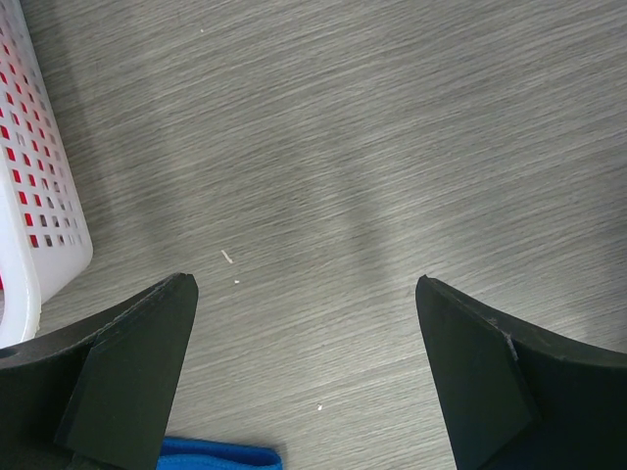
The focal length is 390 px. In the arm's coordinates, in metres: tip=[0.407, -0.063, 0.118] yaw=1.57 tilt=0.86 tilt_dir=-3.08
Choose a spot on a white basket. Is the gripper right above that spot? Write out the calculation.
White basket: at (46, 249)
Spot straight below the gripper: (317, 261)
Error right in the picture ≈ -0.131 m
Error up in the picture ≈ 0.011 m
Picture right, in the arm's axes = (cos(yaw), sin(yaw)) = (cos(1.57), sin(1.57)) = (0.001, 1.000)
Picture up, in the arm's axes = (-sin(yaw), cos(yaw)) = (-1.000, 0.001)
Move = error right × picture right + error up × picture up = -0.131 × (0.001, 1.000) + 0.011 × (-1.000, 0.001) = (-0.011, -0.131) m
Target = tip + move = (0.407, -0.063) + (-0.011, -0.131) = (0.396, -0.194) m
Distance to move = √((-0.011)² + (-0.131)²) = 0.131 m
Lined up (within 0.02 m)? 0.131 ≥ 0.02, so no
